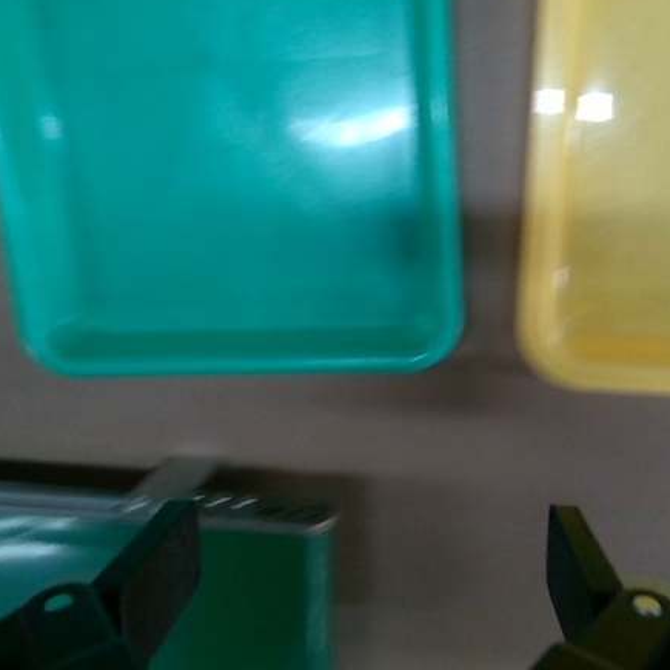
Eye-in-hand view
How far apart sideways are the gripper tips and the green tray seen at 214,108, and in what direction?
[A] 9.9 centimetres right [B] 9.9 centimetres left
B
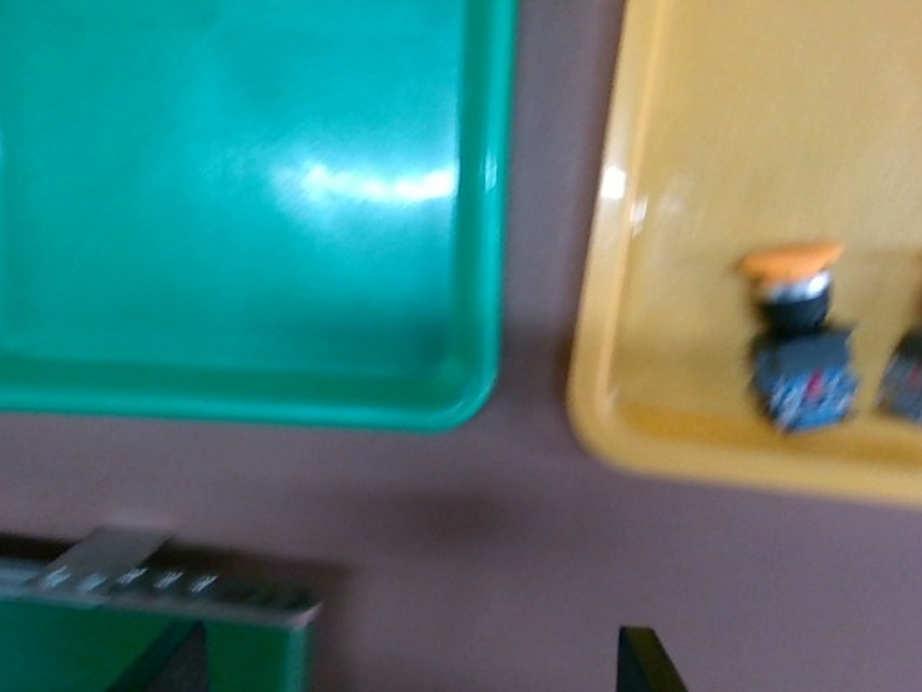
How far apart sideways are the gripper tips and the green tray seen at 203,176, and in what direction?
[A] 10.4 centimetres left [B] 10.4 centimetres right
A
